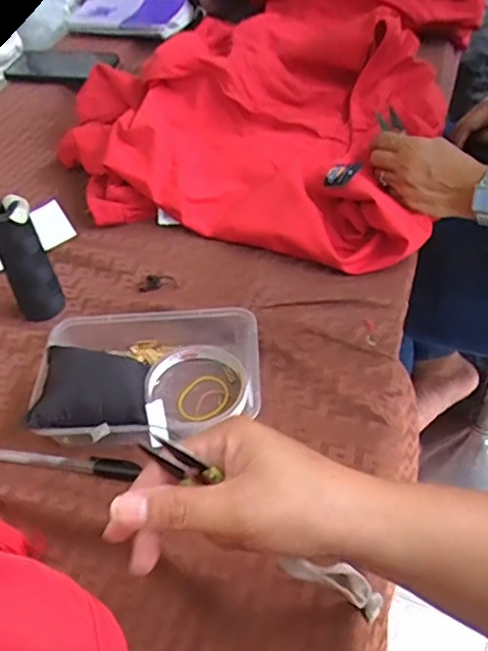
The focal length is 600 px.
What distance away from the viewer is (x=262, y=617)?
14.36 inches

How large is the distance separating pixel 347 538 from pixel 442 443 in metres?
0.934

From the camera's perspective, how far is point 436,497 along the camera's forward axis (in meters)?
0.289

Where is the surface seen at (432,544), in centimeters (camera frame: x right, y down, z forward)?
(8.6, 10.0, 27.6)

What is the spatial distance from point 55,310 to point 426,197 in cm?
40.2

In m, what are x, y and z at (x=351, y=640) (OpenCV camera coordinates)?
(0.065, 0.189, 0.365)

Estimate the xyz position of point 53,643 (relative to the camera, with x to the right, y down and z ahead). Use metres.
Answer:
(-0.076, 0.127, 0.242)

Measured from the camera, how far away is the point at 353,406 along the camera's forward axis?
474 millimetres

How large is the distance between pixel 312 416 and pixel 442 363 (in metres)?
0.559

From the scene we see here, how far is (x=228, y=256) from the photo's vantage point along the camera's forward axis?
2.037ft

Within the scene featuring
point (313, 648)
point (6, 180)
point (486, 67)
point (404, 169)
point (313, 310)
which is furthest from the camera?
point (486, 67)

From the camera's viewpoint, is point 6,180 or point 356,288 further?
point 6,180

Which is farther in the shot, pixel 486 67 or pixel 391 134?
pixel 486 67

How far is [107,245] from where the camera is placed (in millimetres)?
634

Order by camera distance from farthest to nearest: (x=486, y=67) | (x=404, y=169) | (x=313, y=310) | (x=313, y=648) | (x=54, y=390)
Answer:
(x=486, y=67)
(x=404, y=169)
(x=313, y=310)
(x=54, y=390)
(x=313, y=648)

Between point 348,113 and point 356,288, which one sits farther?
point 348,113

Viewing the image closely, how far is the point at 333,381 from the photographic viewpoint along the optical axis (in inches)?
19.13

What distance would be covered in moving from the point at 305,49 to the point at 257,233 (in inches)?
18.01

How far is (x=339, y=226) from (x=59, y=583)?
45.7 centimetres

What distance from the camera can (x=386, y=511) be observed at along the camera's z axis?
0.912ft

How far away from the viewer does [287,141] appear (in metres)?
0.695

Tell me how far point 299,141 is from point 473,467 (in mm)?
715

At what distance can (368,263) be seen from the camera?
0.579 m
